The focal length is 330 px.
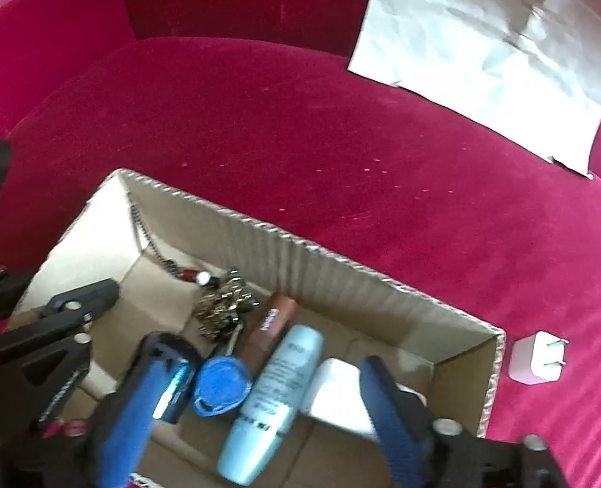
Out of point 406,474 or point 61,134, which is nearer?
point 406,474

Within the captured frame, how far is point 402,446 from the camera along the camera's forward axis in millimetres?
68

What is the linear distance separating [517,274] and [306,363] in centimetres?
17.2

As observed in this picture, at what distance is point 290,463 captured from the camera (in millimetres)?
142

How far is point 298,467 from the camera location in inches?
5.55

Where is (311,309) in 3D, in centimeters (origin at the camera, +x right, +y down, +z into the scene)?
(0.7, 3.7, 18.4)

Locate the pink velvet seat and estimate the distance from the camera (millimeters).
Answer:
(323,144), 254 millimeters

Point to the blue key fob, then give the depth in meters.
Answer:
(221, 387), 0.141 meters

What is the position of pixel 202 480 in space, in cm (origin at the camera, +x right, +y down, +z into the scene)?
(-4.4, 11.2, 12.1)

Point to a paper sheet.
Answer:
[499,32]

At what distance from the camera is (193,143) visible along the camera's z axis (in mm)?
252

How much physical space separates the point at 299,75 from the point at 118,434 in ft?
1.10

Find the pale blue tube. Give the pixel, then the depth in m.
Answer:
[278,411], 0.138 m

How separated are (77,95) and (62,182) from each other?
0.16 meters

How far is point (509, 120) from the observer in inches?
11.09

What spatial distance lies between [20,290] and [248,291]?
0.13 m

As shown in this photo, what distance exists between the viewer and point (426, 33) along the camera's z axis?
0.28 metres

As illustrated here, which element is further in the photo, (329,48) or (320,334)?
(329,48)

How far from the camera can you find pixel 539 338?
15.5 centimetres

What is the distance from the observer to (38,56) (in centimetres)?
28.0

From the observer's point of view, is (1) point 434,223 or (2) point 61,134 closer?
(1) point 434,223
